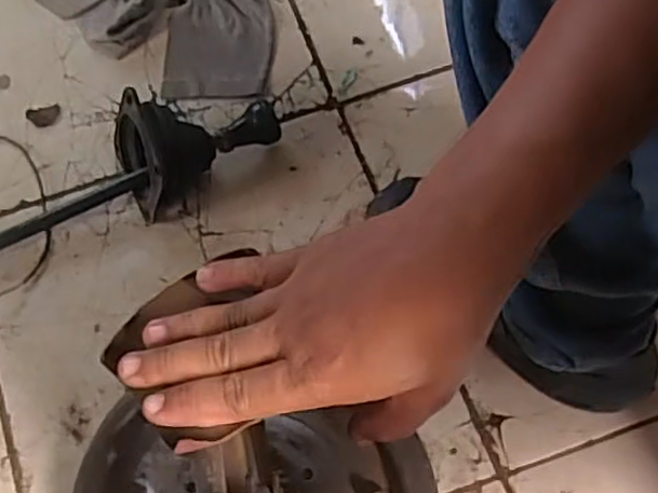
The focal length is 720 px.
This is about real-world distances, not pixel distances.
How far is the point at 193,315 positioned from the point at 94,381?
1.162ft

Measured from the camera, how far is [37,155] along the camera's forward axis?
0.728m

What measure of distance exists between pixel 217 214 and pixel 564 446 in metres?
0.386

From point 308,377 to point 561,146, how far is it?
133mm

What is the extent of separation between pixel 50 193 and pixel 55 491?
0.291 meters

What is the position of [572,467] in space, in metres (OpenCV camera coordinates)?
(0.208, 0.192, 0.620)

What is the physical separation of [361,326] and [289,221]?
1.414ft

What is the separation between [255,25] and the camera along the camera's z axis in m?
0.786

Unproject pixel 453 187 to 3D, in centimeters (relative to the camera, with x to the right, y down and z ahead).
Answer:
(4.7, -2.2, 28.7)

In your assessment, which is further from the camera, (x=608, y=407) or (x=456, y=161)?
(x=608, y=407)

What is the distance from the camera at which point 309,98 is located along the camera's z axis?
757 millimetres

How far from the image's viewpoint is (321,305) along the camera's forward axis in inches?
11.89

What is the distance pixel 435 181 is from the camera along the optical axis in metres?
0.295

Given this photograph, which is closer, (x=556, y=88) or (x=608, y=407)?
(x=556, y=88)

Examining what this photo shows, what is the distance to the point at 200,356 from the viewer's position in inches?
12.60

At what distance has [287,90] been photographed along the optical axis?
0.761 metres

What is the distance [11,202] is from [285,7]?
0.355 metres

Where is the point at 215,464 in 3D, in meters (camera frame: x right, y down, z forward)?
(-0.051, 0.097, 0.310)

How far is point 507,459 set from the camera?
62.5 cm

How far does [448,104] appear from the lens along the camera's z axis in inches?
29.76
